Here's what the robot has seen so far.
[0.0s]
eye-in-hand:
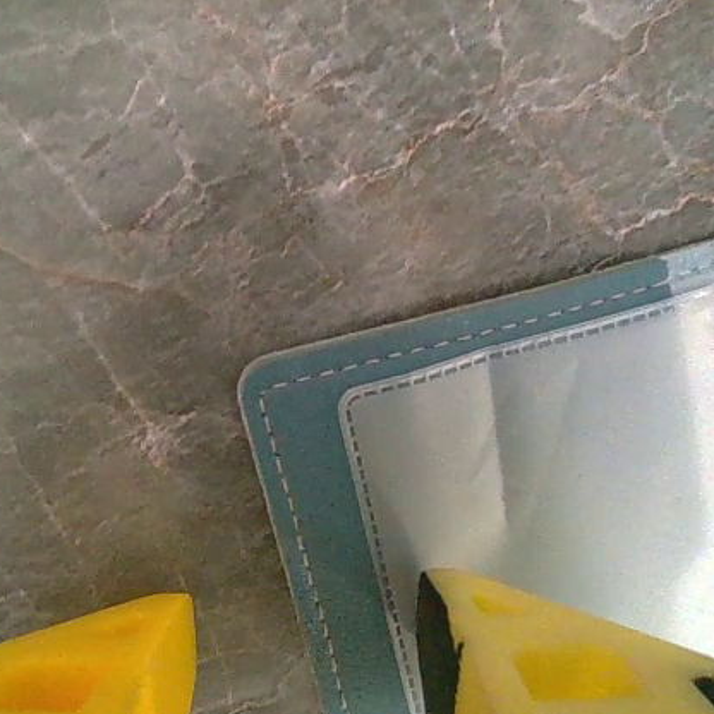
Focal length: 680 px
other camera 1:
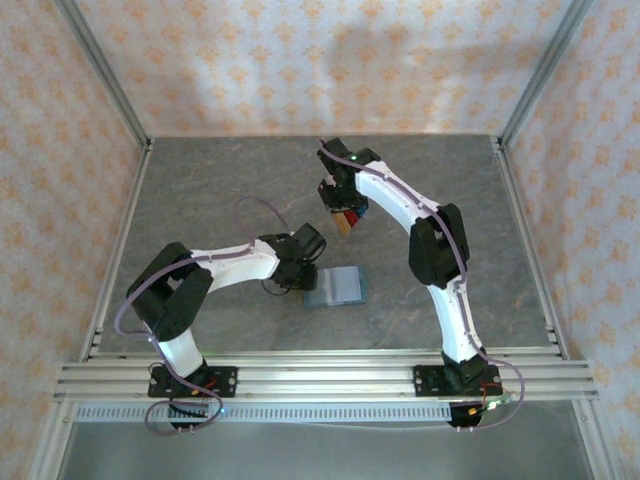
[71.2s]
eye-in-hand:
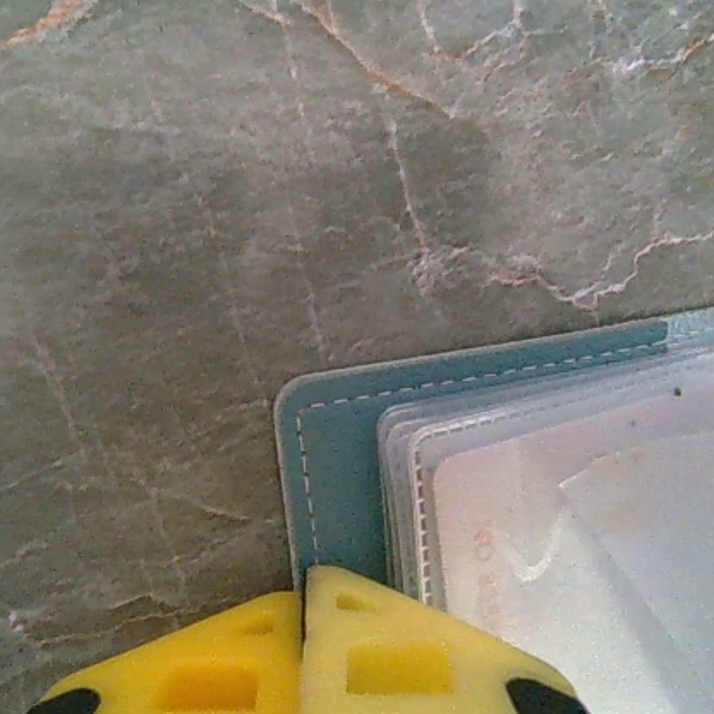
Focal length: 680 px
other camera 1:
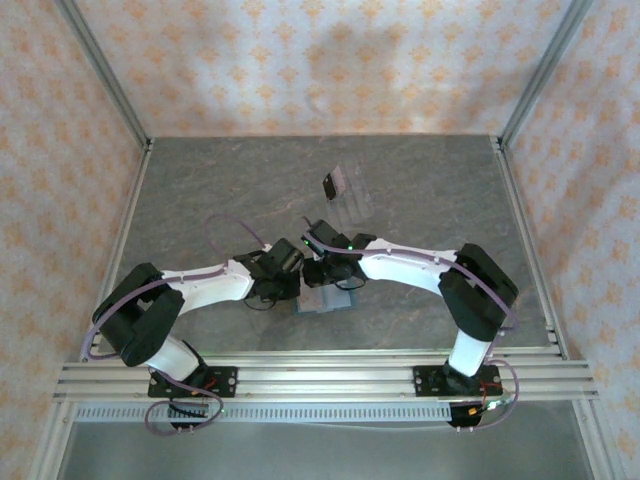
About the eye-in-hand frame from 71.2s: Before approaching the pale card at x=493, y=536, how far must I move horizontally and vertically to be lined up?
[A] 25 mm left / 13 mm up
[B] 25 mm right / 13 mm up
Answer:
[B]
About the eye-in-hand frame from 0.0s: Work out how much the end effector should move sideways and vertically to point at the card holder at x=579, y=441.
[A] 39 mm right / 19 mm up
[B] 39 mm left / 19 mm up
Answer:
[A]
